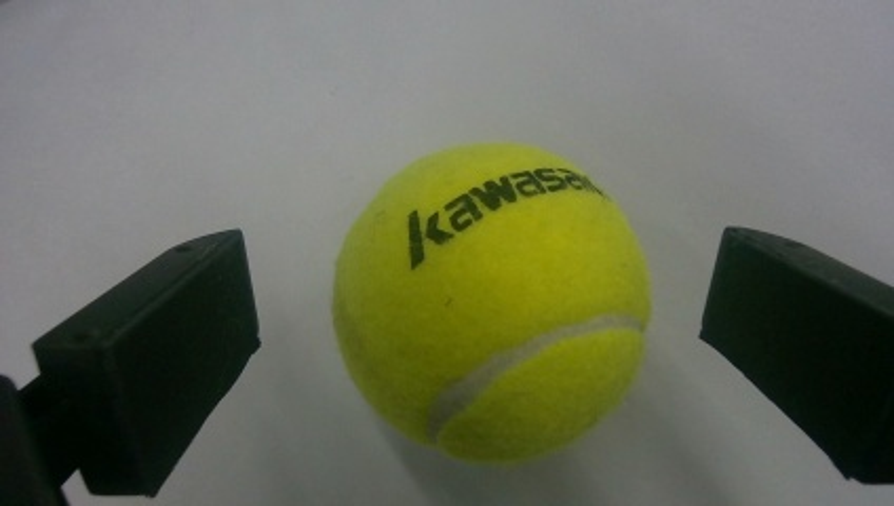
The ball: how wide? Roughly is fine. Spell it out. Answer: sixty-one millimetres
